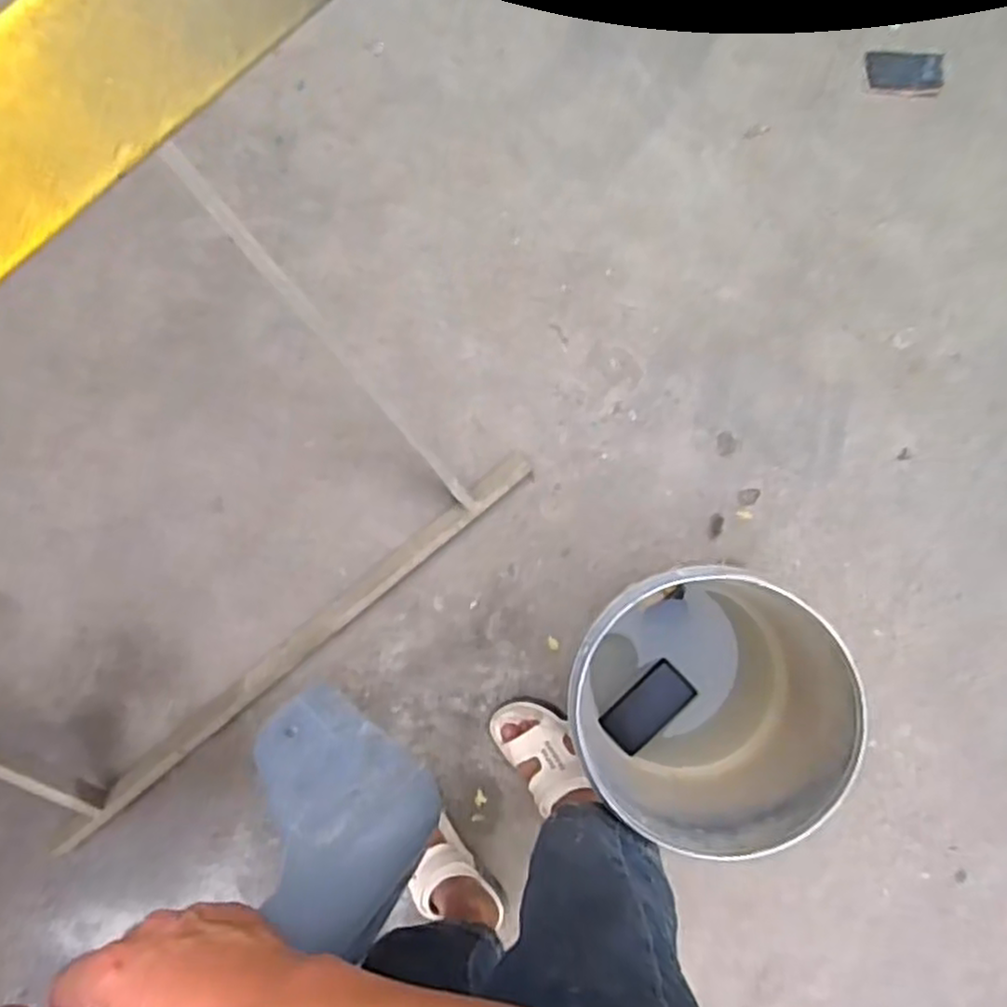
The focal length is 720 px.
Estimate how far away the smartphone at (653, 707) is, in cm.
101.5
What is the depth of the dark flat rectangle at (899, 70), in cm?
114.8
